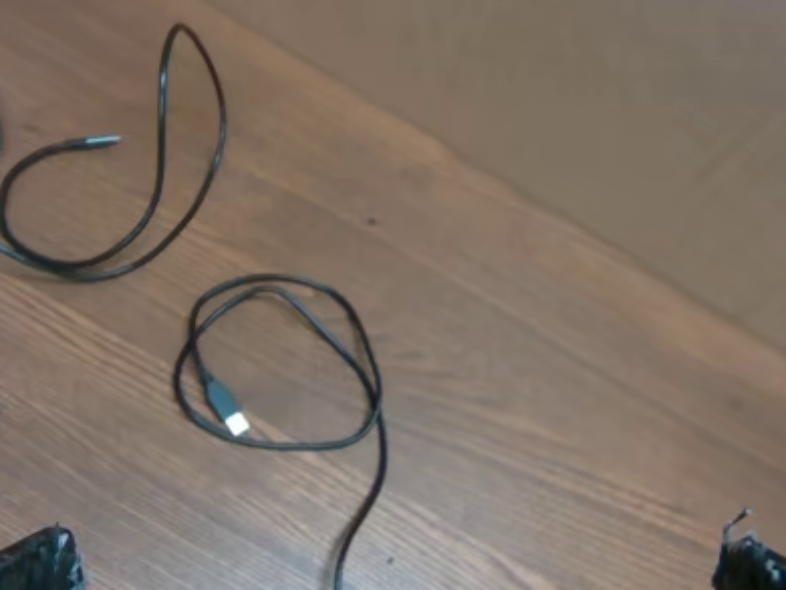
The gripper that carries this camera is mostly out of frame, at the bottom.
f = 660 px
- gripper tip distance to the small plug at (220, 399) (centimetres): 38.8
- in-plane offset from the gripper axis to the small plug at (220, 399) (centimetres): 13.2 left / 16.8 down
